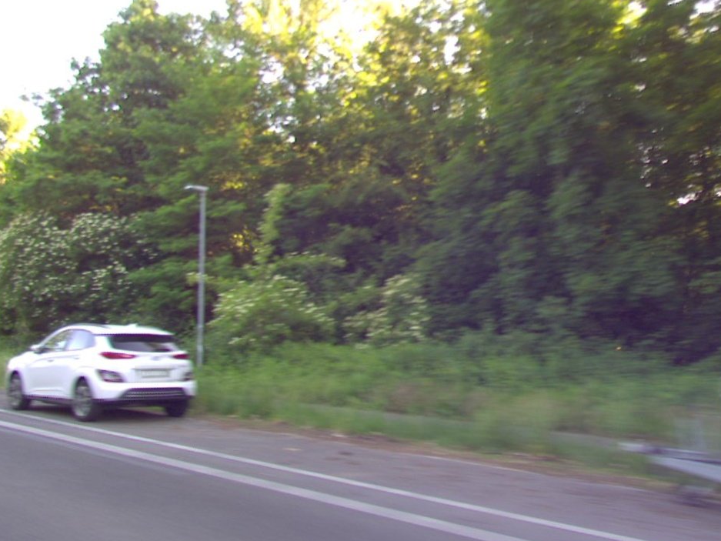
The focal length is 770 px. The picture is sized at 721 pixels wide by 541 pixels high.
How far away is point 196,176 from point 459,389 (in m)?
15.6

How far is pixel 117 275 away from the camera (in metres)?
28.2

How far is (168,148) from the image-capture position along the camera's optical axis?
2966 centimetres

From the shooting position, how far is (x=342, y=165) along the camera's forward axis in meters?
30.5

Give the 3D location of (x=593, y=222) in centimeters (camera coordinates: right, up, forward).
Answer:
(535, 108, 1717)

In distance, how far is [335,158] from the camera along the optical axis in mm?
29731

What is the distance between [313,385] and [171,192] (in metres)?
12.0

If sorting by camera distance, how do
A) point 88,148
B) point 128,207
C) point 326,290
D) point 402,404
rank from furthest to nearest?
1. point 128,207
2. point 88,148
3. point 326,290
4. point 402,404

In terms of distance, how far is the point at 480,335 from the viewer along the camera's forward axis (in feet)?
67.0

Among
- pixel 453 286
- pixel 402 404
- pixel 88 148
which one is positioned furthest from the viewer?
pixel 88 148

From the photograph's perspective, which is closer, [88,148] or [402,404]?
[402,404]

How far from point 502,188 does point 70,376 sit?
466 inches

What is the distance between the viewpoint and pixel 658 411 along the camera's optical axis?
11914mm

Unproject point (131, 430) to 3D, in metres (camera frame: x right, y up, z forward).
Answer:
(-3.45, -2.38, 12.11)

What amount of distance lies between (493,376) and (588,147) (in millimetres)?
5838

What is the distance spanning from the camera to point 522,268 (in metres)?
20.3

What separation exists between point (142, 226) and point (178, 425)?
638 inches

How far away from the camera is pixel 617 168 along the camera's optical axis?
66.8ft

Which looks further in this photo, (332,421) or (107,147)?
(107,147)

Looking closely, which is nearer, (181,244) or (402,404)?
(402,404)

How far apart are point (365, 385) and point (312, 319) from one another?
17.5 ft

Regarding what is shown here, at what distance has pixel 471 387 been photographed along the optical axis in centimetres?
1527

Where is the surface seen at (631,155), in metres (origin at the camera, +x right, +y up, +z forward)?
(7.33, 3.04, 20.19)
